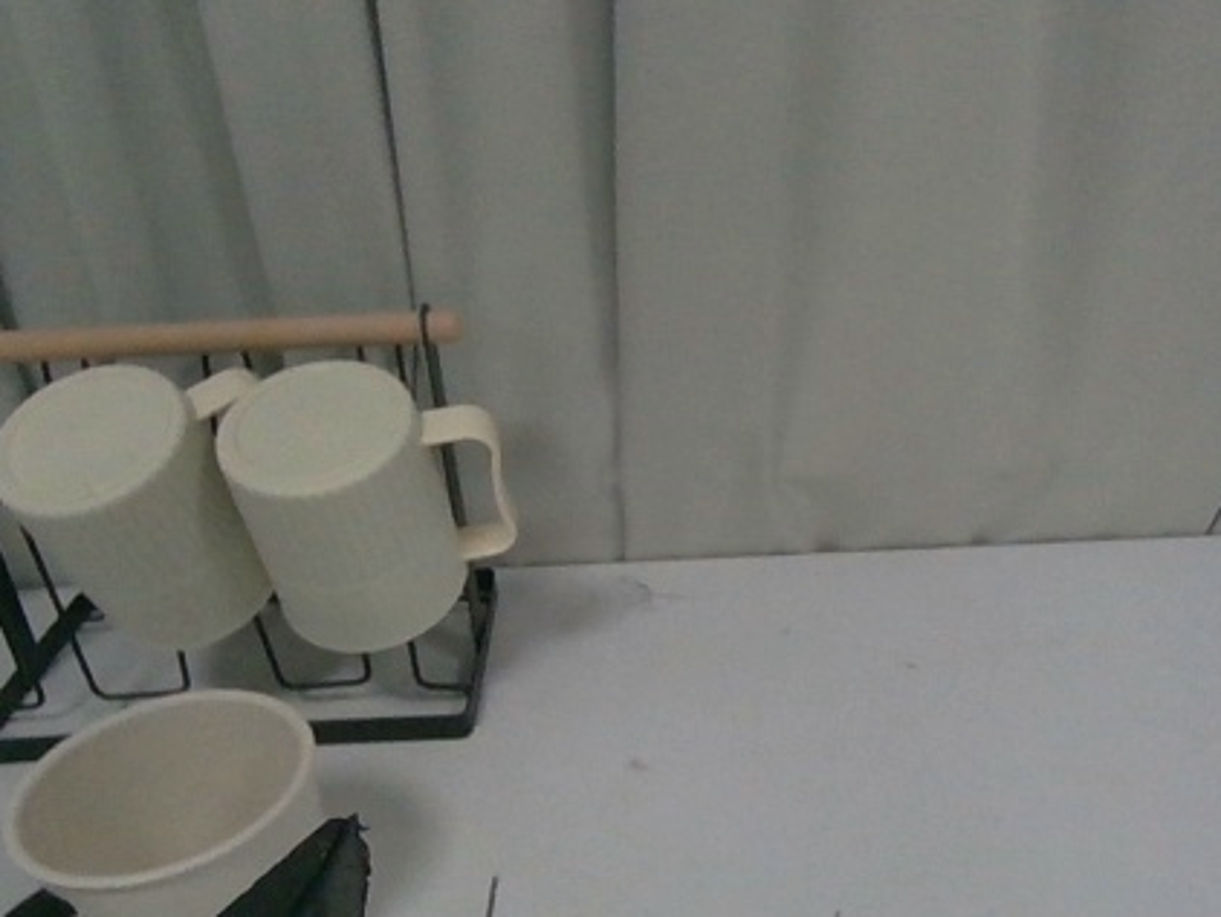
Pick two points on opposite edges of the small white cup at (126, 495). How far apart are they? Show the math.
True size ≈ 10.7 cm
Endpoints: (119, 365), (134, 633)
Apparent size = √((134 - 119)² + (633 - 365)²) = 268 px
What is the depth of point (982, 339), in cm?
56.6
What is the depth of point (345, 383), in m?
0.444
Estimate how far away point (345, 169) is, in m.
0.499
